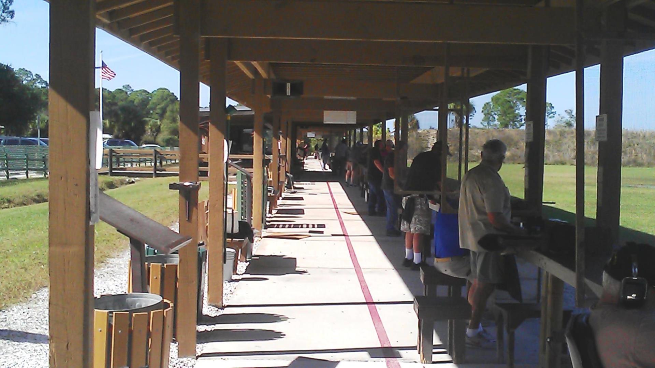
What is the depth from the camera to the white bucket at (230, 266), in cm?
810.2
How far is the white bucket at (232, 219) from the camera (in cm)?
875.0
